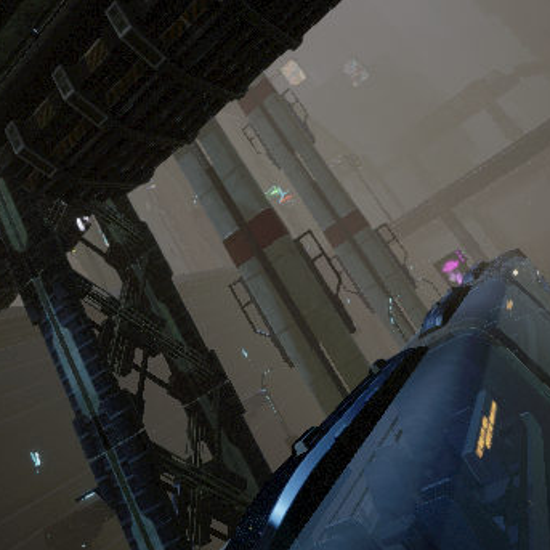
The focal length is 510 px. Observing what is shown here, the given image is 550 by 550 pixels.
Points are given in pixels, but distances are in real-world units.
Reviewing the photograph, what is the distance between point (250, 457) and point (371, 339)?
1892 inches

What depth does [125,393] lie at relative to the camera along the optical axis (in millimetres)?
7980

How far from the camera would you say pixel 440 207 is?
60.8m

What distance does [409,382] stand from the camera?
34.0 ft

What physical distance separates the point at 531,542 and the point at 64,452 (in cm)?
2051

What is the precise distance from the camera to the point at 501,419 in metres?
8.78

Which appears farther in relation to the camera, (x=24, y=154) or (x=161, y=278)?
(x=161, y=278)

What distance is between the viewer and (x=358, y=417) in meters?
5.89

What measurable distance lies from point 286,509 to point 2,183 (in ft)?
24.1

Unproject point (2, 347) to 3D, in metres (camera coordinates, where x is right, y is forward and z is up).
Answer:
(-11.97, 21.88, -3.10)

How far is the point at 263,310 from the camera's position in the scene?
694 inches

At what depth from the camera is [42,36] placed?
6.96 meters

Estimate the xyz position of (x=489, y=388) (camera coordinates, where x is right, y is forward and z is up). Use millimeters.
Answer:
(3255, 8875, -1665)

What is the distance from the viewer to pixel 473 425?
5.98m

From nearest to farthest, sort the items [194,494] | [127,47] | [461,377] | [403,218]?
[127,47]
[194,494]
[461,377]
[403,218]

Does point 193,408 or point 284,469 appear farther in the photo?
point 193,408

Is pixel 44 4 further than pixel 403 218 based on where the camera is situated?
No

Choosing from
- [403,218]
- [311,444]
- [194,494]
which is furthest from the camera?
[403,218]

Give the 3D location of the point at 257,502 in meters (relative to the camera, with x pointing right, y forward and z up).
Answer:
(-0.18, 4.49, -1.78)

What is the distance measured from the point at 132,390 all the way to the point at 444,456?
63.9ft

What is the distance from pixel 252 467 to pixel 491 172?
52775 mm

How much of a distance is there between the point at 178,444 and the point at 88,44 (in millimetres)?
23393

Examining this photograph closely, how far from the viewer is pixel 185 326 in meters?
10.3
